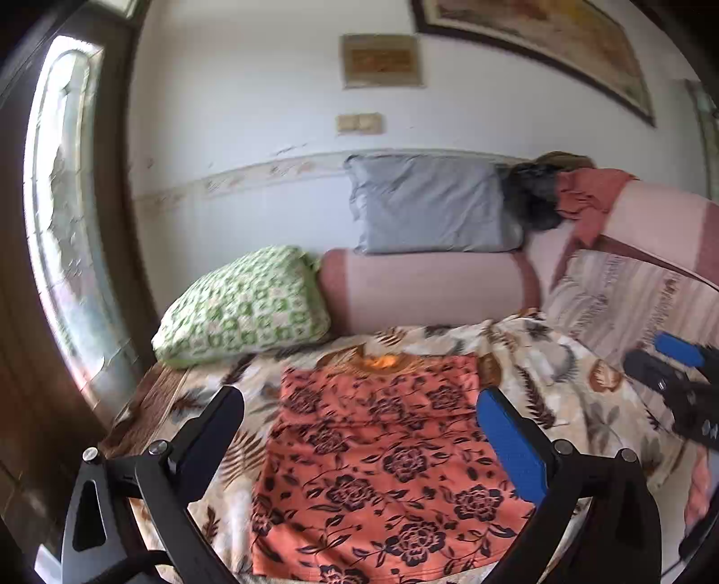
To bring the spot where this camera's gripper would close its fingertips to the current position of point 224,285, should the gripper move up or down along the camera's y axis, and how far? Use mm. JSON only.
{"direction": "up", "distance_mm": 104}

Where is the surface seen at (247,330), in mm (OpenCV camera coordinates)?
(-297, 59, 696)

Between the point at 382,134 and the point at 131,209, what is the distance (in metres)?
1.139

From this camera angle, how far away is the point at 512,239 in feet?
3.163

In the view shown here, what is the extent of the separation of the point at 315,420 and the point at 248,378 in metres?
0.256

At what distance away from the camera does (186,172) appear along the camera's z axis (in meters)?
0.927

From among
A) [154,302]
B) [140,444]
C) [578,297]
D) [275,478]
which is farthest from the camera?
[154,302]

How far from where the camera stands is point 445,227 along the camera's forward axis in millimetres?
926

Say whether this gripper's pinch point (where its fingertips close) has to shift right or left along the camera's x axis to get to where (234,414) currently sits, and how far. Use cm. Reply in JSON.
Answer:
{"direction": "left", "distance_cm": 5.2}

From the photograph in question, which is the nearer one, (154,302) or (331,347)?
(331,347)

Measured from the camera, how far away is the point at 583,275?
746 mm

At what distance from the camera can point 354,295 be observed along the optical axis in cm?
86.8

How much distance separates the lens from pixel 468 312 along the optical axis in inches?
34.46

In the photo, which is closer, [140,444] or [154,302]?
[140,444]

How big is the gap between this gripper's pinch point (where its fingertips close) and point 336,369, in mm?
550

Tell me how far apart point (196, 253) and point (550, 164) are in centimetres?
155.2

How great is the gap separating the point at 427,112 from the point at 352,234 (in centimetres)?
60.6

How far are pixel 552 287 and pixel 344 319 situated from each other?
2.595 ft

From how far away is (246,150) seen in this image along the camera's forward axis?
0.921 metres

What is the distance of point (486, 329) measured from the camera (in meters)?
0.785

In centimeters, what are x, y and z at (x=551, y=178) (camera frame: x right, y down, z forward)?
(74.7, -50.7, 78.7)

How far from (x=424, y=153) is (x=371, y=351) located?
0.791 m

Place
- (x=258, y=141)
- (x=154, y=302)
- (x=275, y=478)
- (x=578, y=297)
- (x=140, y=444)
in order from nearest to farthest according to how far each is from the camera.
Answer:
(x=275, y=478) < (x=140, y=444) < (x=578, y=297) < (x=258, y=141) < (x=154, y=302)

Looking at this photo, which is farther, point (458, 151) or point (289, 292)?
point (458, 151)

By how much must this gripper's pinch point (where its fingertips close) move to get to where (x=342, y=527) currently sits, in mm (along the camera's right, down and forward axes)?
(-23, 278, 172)

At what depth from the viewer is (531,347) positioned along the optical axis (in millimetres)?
679

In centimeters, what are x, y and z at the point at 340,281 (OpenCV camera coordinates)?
(-5.7, -8.8, 88.9)
